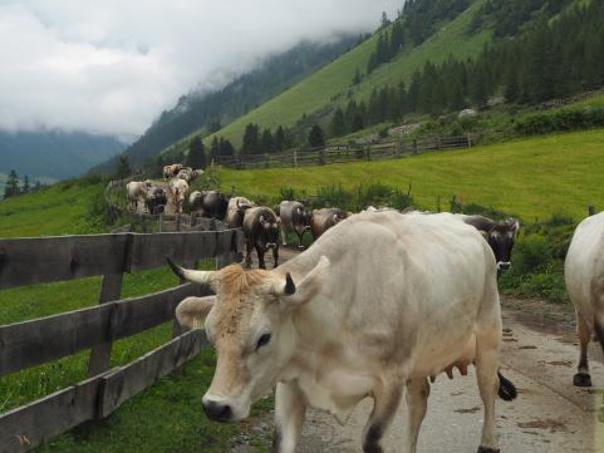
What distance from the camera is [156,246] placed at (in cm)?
692

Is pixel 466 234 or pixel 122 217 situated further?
pixel 122 217

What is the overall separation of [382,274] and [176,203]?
38.4 meters

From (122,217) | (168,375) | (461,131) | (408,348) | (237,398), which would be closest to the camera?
(237,398)

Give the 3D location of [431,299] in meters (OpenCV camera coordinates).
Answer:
(0.93, 0.52, 5.13)

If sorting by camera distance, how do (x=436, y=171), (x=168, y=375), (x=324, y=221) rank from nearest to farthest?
(x=168, y=375)
(x=324, y=221)
(x=436, y=171)

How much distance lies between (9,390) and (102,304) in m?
1.18

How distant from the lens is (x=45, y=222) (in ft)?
134

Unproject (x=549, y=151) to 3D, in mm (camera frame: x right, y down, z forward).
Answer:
(16005, -4873, 45953)

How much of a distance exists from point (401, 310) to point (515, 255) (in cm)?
1578

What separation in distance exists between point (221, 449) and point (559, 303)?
474 inches

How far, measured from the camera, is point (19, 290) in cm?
1930

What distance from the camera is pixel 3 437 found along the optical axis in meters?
4.26

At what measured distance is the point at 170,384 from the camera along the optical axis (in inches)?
289

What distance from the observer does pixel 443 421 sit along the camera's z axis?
290 inches

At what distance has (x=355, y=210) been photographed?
31604 millimetres

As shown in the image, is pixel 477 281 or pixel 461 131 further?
pixel 461 131

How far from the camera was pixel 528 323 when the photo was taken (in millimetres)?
14017

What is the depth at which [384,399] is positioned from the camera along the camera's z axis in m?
4.50

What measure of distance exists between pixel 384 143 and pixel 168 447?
54620 mm

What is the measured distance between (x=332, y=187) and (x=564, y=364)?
26.5 m

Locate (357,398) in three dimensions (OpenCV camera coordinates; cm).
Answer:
(35, 110, 457)

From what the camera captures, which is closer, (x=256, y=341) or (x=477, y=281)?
(x=256, y=341)
